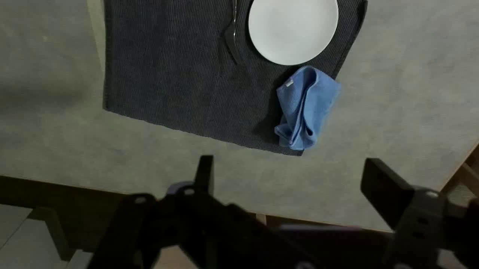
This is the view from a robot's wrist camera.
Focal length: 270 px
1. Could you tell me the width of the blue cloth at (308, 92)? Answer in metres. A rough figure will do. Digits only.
0.10
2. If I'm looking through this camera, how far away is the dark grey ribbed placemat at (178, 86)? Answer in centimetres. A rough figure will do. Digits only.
53
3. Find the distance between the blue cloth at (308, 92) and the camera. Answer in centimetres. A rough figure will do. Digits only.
48
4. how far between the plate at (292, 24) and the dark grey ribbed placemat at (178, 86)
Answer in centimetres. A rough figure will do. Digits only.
24
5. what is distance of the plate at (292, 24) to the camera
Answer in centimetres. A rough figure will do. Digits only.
45
